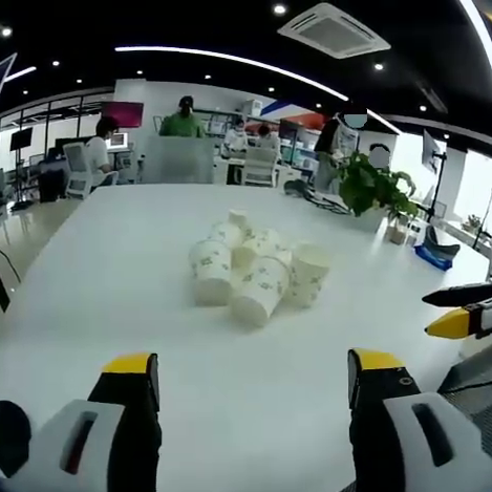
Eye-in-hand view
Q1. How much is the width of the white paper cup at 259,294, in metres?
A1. 0.05 metres

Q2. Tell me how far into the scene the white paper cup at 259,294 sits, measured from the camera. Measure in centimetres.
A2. 27 centimetres

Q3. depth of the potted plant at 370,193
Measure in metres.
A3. 0.71 metres

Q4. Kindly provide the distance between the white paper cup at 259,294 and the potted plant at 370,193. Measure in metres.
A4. 0.67 metres

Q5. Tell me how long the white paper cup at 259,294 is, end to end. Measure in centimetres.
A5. 10 centimetres

